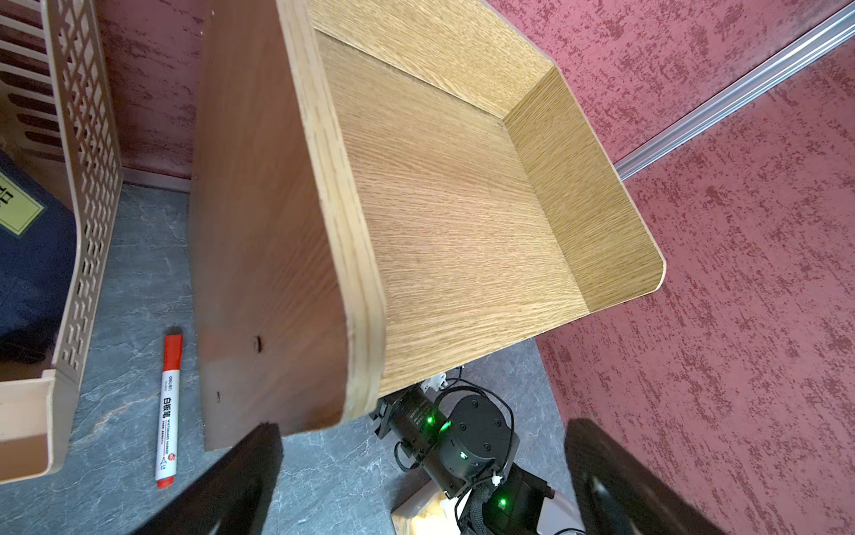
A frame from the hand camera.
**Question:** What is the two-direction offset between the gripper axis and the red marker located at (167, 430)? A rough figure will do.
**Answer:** 271 mm left, 200 mm down

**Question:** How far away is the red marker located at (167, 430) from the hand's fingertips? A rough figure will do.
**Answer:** 367 mm

